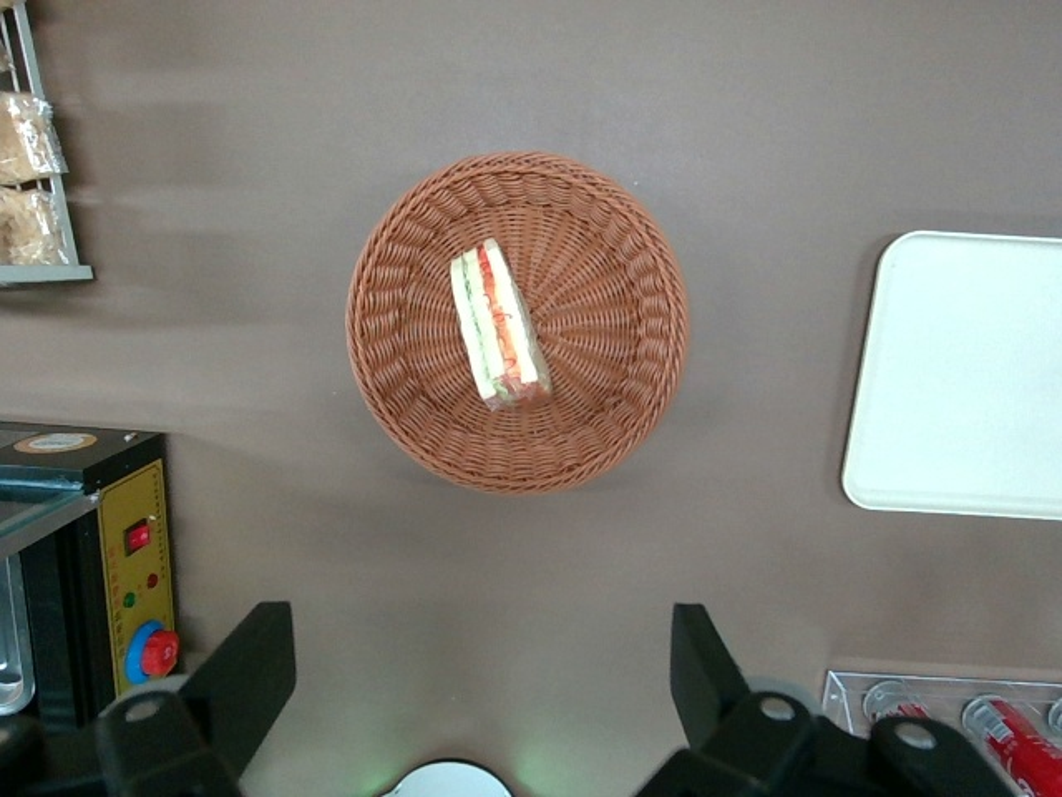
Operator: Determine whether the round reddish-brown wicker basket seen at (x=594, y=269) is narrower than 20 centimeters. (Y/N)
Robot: N
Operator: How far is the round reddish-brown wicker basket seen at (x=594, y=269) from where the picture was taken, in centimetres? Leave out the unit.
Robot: 57.8
